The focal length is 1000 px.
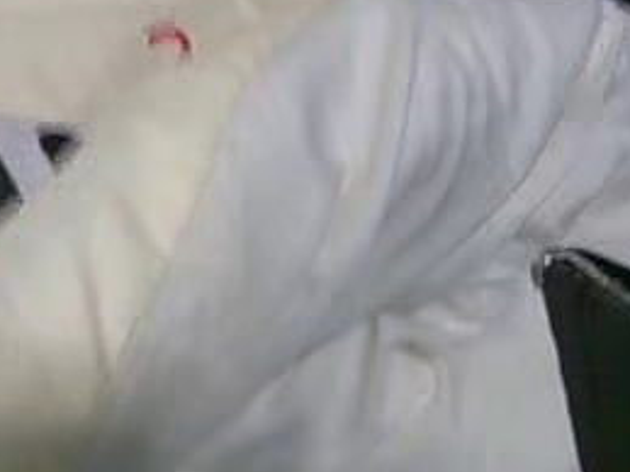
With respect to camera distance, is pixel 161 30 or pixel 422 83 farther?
pixel 161 30

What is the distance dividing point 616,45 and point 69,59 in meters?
0.168

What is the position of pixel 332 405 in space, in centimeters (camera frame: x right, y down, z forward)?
(0.4, 4.4, 27.6)

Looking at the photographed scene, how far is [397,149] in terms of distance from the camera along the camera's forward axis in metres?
0.223

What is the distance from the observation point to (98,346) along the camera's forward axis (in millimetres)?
181

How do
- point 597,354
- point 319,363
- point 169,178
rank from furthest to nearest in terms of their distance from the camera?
point 319,363 > point 169,178 > point 597,354

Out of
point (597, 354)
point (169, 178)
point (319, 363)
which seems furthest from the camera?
point (319, 363)

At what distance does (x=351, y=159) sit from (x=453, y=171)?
1.41 inches

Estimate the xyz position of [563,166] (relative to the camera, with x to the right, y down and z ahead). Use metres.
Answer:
(0.070, -0.020, 0.297)

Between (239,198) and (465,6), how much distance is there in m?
0.088

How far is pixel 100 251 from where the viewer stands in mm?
189

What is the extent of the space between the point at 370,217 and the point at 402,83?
31 mm

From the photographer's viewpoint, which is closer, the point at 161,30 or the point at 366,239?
the point at 366,239

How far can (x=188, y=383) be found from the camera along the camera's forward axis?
20.1cm

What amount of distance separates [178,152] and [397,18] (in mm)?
64

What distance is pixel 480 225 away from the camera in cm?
27.1

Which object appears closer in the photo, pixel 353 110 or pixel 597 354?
pixel 597 354

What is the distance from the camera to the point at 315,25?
226 millimetres

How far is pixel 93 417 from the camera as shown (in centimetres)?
18.1

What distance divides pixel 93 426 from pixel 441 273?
119 mm

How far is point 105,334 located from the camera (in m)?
0.183

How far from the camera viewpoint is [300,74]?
0.217 m

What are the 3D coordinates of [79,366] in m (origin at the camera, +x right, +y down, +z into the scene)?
(-0.042, 0.023, 0.179)
